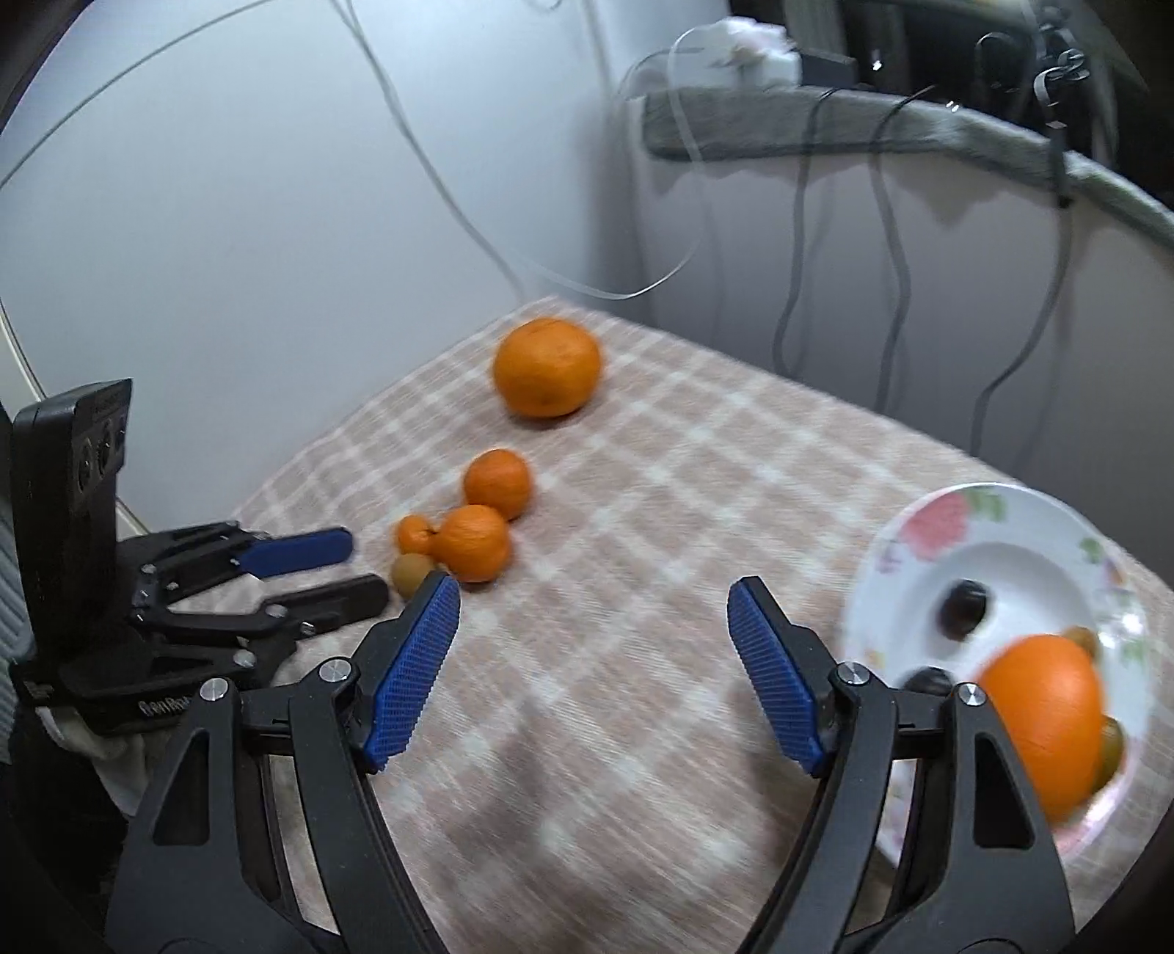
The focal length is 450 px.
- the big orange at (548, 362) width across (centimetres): 6.7
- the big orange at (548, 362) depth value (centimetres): 26.6
